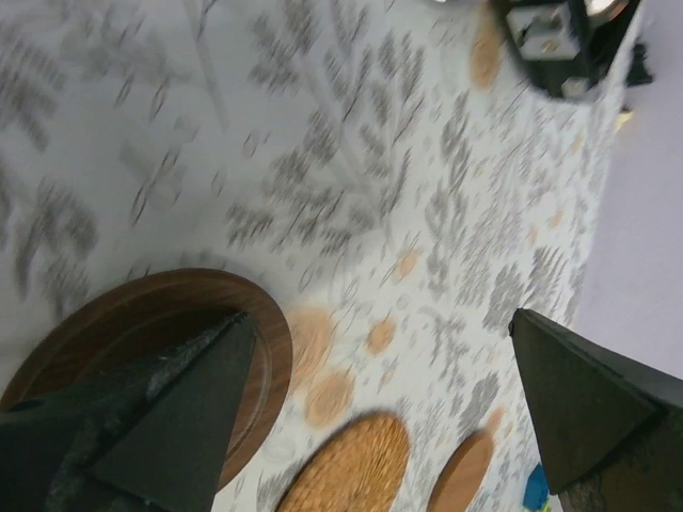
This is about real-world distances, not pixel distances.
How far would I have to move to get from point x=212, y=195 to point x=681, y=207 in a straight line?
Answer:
Straight line: 43 cm.
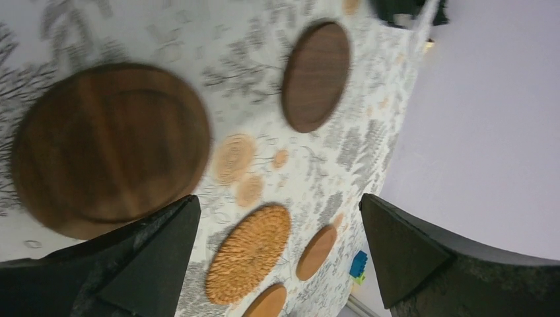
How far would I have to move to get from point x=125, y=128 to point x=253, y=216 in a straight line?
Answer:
Straight line: 14 cm.
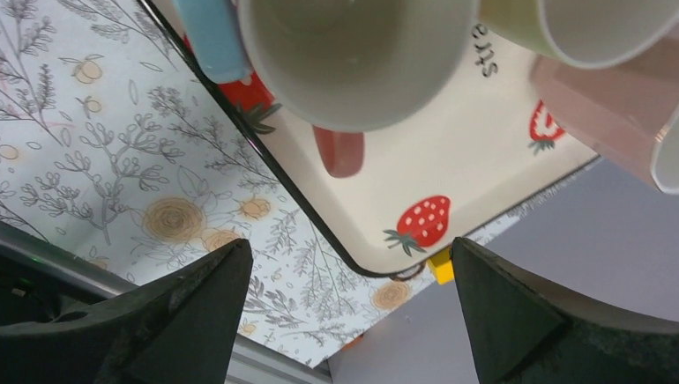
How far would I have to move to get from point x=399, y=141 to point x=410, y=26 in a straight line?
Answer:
Straight line: 11 cm.
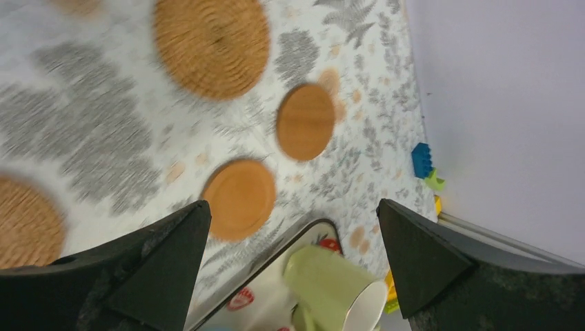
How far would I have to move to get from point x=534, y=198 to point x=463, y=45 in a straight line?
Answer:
Straight line: 31 cm.
